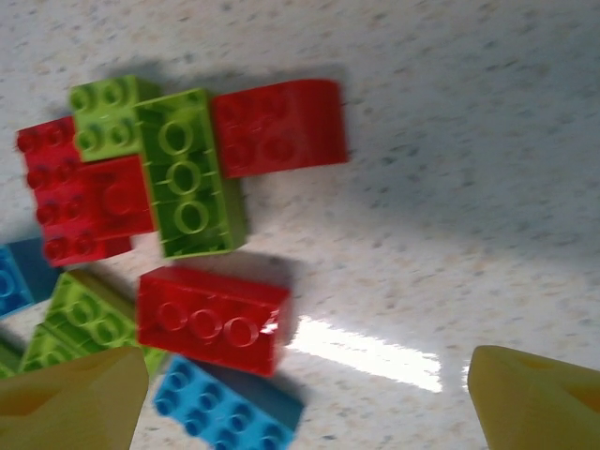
Work out how the tool tip must move in its own frame to touch the loose blue brick @ [225, 408]. Measure in cm. Tell me briefly.
It needs 3.5 cm left, 7.1 cm down and 4.1 cm forward.

Which way is the loose red brick @ [214, 318], left or right of the gripper jaws? Tell me briefly.
I'd say left.

What's the spacing between the jaw tips and the long lime green brick @ [188, 173]? Measure in cm. Tell me briefly.
It measures 9.3 cm.

How far must I push the gripper forward so the fingertips line up with the loose red brick @ [214, 318]? Measure in cm. Tell me briefly.
5.2 cm forward.

